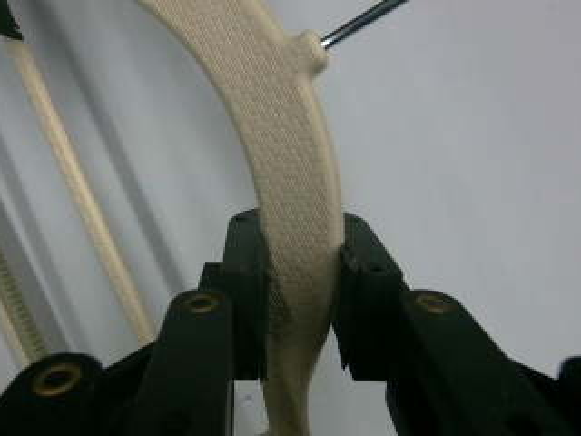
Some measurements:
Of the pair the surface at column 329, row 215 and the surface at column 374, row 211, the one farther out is the surface at column 374, row 211.
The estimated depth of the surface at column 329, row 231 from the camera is 0.08 m.
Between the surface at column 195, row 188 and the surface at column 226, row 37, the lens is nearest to the surface at column 226, row 37.
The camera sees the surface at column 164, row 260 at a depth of 0.15 m.
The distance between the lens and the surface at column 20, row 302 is 0.13 m.
